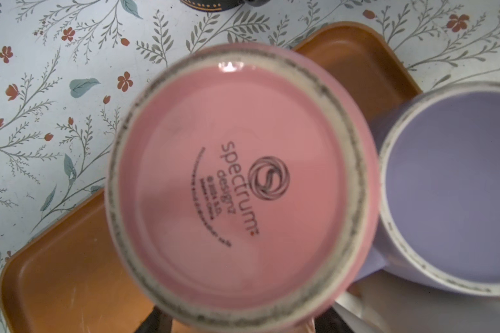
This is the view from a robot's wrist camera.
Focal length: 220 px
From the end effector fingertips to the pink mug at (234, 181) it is 0.06 m.
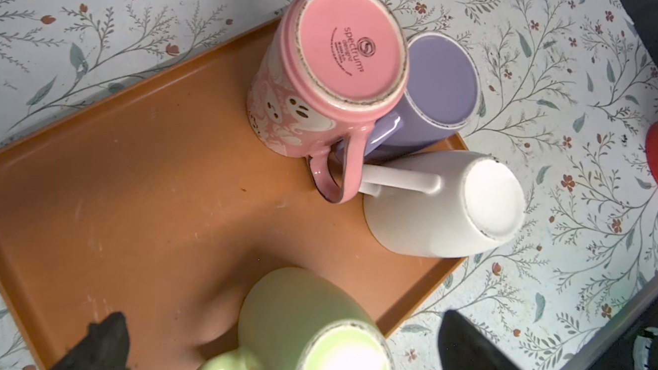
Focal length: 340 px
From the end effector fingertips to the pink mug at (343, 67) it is 0.14 m.
